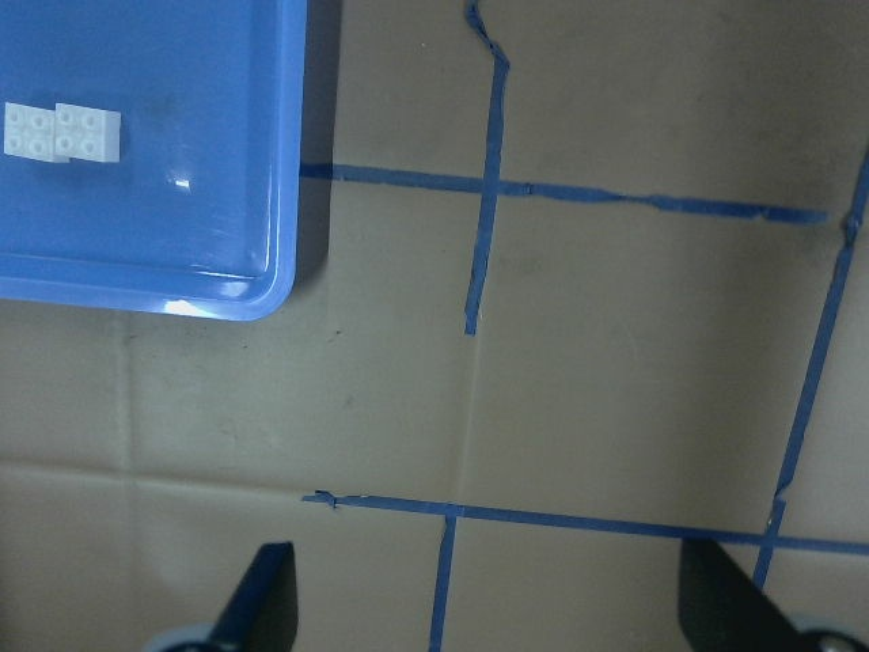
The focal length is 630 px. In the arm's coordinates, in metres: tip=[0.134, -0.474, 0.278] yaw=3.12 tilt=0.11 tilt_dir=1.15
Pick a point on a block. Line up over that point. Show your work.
Block: pixel (86, 132)
Where the gripper would land: (473, 330)
Gap right in the image ≈ -0.244 m
Gap up in the image ≈ 0.135 m
Image right, in the arm's axes = (cos(yaw), sin(yaw)) = (cos(3.12), sin(3.12)) = (-1.000, 0.022)
Image up, in the arm's axes = (-sin(yaw), cos(yaw)) = (-0.022, -1.000)
Move = gap right × image right + gap up × image up = -0.244 × (-1.000, 0.022) + 0.135 × (-0.022, -1.000) = (0.241, -0.140) m
New position = tip + move = (0.134, -0.474) + (0.241, -0.140) = (0.375, -0.614) m
Distance to move = √(0.241² + (-0.140)²) = 0.279 m
Lined up before moving (within 0.02 m)? 0.279 ≥ 0.02, so no
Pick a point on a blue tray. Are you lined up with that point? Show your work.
Blue tray: pixel (179, 230)
Where the gripper would land: (473, 330)
Gap right in the image ≈ -0.200 m
Gap up in the image ≈ 0.072 m
Image right, in the arm's axes = (cos(yaw), sin(yaw)) = (cos(3.12), sin(3.12)) = (-1.000, 0.022)
Image up, in the arm's axes = (-sin(yaw), cos(yaw)) = (-0.022, -1.000)
Move = gap right × image right + gap up × image up = -0.200 × (-1.000, 0.022) + 0.072 × (-0.022, -1.000) = (0.198, -0.076) m
New position = tip + move = (0.134, -0.474) + (0.198, -0.076) = (0.332, -0.550) m
Distance to move = √(0.198² + (-0.076)²) = 0.212 m
Lined up (within 0.02 m)? 0.212 ≥ 0.02, so no
